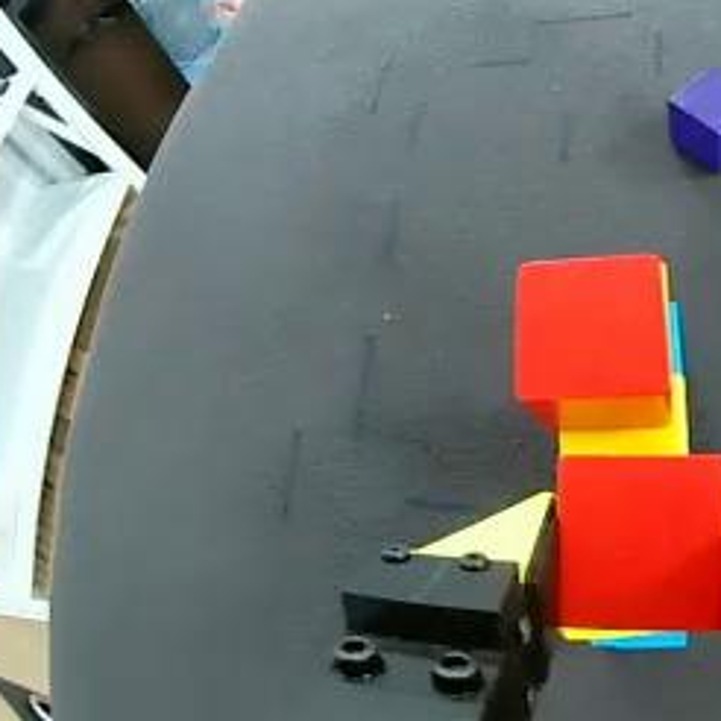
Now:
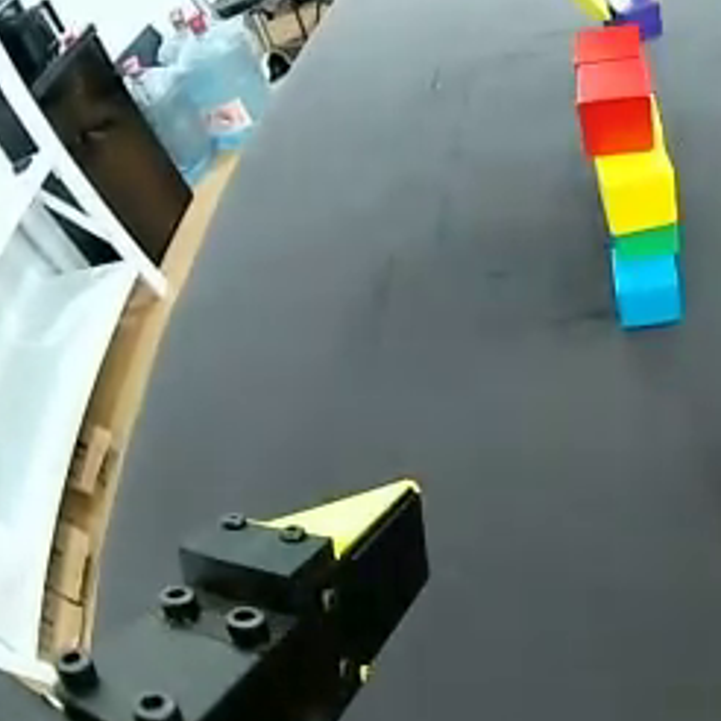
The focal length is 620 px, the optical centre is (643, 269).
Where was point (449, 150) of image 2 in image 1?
[382, 239]
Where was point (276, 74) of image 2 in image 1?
out of view
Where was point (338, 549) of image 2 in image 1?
on the gripper
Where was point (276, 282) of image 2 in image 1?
[169, 427]
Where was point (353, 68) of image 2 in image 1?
[286, 50]
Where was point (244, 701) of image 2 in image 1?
on the gripper
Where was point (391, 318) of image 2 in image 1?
[298, 538]
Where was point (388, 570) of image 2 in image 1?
on the gripper
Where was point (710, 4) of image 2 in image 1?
out of view
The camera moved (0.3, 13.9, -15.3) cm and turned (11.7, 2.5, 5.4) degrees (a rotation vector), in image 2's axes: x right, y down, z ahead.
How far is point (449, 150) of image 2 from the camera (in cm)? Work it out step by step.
In image 1: (382, 239)
Lens distortion: too large to triangulate
Depth by eye ≈ 42.2 cm
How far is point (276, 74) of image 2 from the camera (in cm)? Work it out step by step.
In image 1: out of view, so can't triangulate
Depth by eye ≈ 210.4 cm
